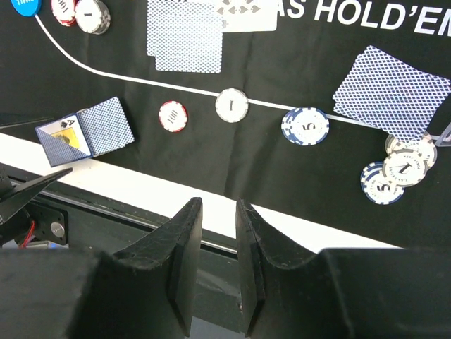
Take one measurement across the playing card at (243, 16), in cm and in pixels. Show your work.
Physical span ≈ 6.1 cm
Endpoints: (222, 16), (277, 16)
Span in the image = 277 - 222 = 55 px
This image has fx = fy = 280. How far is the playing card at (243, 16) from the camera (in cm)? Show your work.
Distance = focal length * physical span / span in the image = 280 * 6.1 / 55 = 31.1 cm
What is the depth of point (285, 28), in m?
0.295
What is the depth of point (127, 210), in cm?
43.9
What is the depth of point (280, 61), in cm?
30.6
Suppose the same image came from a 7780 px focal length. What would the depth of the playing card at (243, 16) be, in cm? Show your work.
Distance = focal length * physical span / span in the image = 7780 * 6.1 / 55 = 862.9 cm
